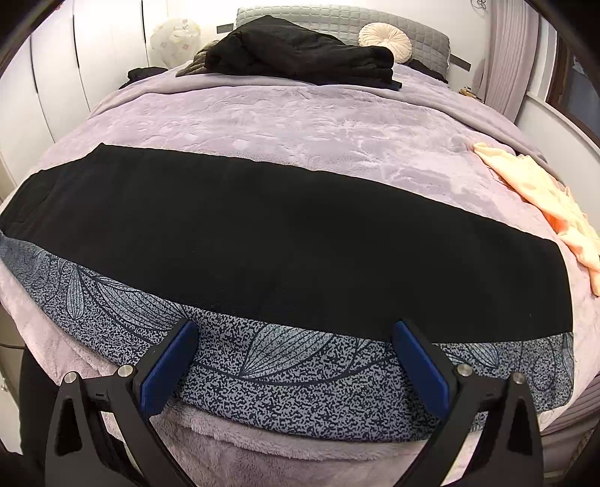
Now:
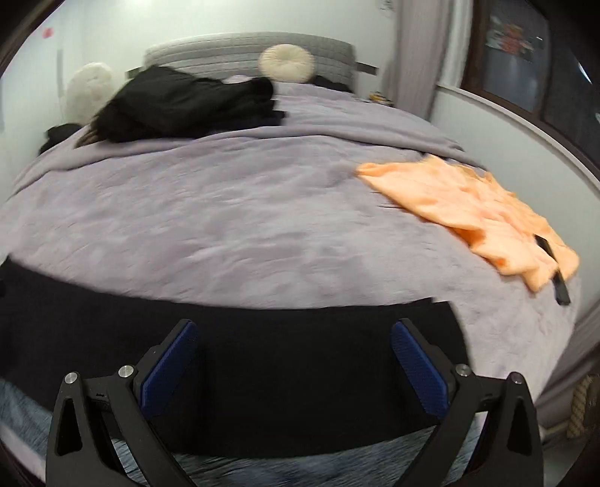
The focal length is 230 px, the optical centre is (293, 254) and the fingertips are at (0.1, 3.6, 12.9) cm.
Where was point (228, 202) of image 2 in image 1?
[372, 136]
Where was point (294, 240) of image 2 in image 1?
[441, 177]
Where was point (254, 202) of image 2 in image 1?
[398, 142]
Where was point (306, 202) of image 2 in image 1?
[440, 156]
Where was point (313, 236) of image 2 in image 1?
[453, 181]
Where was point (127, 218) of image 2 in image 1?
[266, 127]
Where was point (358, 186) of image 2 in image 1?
[476, 158]
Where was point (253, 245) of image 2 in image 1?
[410, 171]
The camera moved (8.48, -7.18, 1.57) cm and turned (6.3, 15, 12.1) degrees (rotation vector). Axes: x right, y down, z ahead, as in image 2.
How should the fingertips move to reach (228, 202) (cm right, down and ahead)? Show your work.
Same point in image 1: (372, 136)
Lens distortion: too large to triangulate
Depth by eye ≈ 28.1 cm
Right of the camera ≈ -8.4 cm
Down from the camera ≈ -6.7 cm
From the fingertips = (right, down, depth) - fingertips = (-8.4, -6.7, 28.1) - (0.1, 3.6, 12.9) = (-8.5, -10.3, 15.2) cm
Is that point where the fingertips would close? no
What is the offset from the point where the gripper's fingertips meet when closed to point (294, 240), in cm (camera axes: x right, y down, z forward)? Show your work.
Same point in image 1: (441, 177)
Lens distortion: too large to triangulate
Depth by eye ≈ 23.3 cm
Right of the camera = (x - centre x) · depth / focal length = (294 - 293) · 23.3 / 230 = 0.1 cm
Down from the camera = (y - centre y) · depth / focal length = (240 - 254) · 23.3 / 230 = -1.4 cm
From the fingertips = (right, down, depth) - fingertips = (0.1, -1.4, 23.3) - (0.1, 3.6, 12.9) = (0.0, -5.0, 10.4) cm
Is that point where the fingertips would close? no
